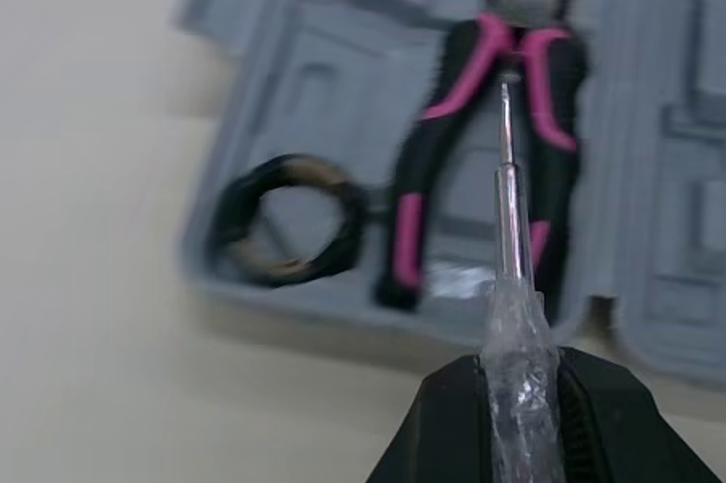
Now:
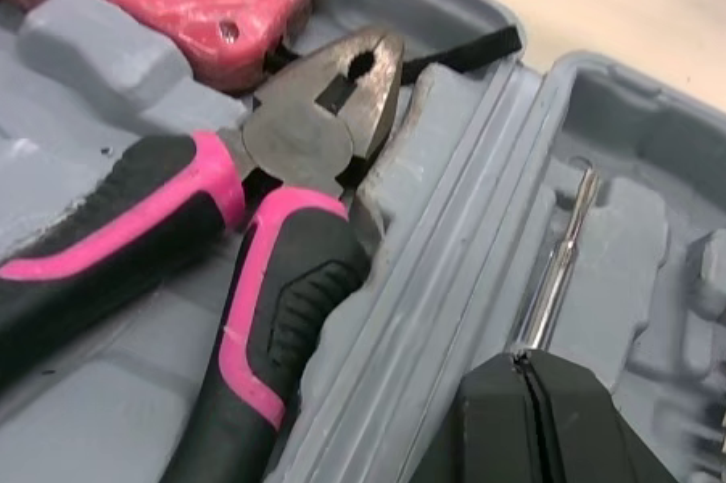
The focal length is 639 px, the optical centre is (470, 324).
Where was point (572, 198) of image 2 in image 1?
out of view
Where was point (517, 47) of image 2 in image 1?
out of view
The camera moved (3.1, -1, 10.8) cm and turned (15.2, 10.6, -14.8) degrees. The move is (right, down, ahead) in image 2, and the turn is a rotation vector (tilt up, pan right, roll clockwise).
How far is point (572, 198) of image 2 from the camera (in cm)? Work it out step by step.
In image 1: out of view, so can't triangulate
Depth by eye ≈ 15.0 cm
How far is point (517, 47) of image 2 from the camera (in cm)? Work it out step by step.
In image 1: out of view, so can't triangulate
Depth by eye ≈ 16.4 cm
